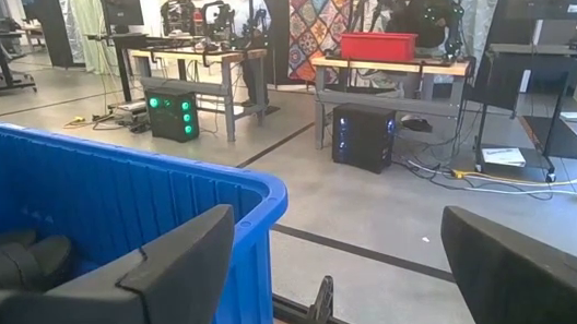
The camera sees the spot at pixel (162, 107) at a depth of 359 cm.
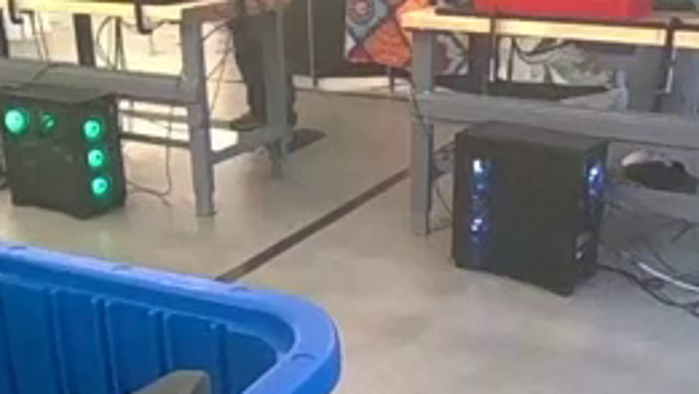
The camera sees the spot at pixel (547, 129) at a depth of 291 cm.
